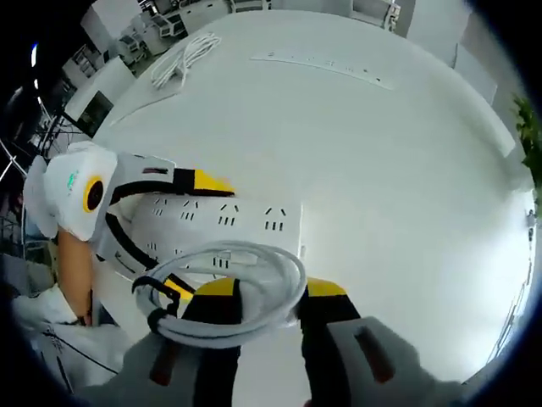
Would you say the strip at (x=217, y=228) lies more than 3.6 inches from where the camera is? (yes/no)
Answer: yes
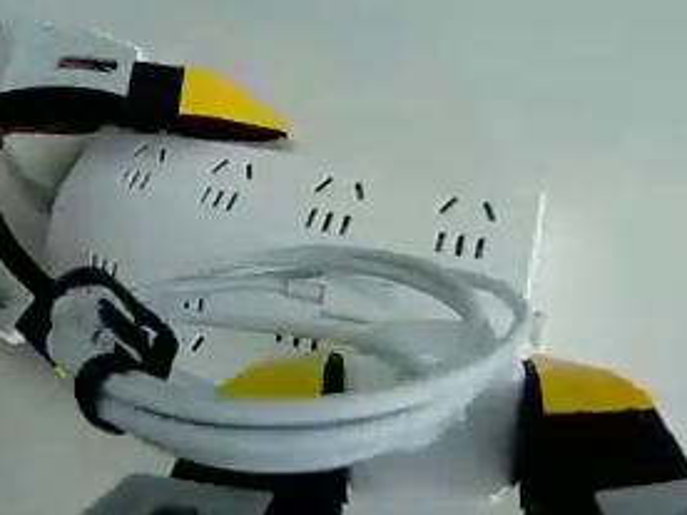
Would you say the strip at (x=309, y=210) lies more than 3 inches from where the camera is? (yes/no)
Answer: yes
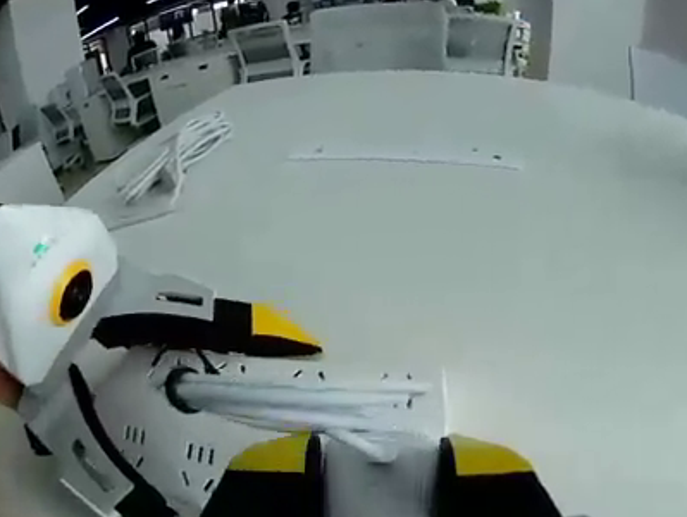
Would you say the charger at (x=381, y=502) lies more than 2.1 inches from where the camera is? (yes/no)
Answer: yes
